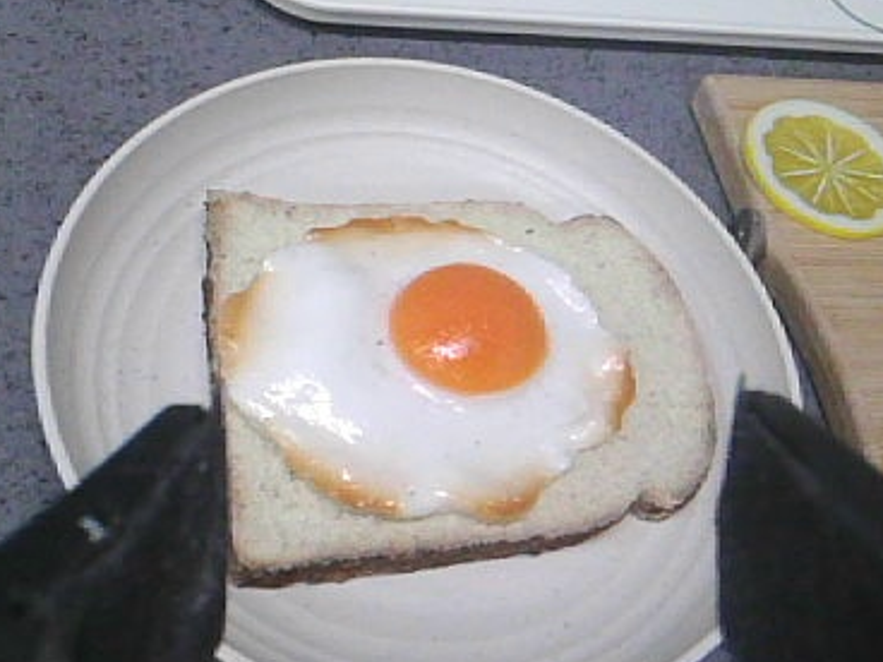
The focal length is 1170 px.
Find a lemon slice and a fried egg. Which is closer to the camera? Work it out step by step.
Lemon slice: at (817, 157), depth ≈ 39.6 cm
Fried egg: at (428, 370), depth ≈ 29.5 cm
Comparison: 29.5 < 39.6
Closer to the camera: fried egg
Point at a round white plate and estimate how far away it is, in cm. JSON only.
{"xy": [529, 641], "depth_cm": 28.0}
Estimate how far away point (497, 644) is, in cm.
27.8
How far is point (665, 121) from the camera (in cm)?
41.9
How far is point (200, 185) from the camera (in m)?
0.337
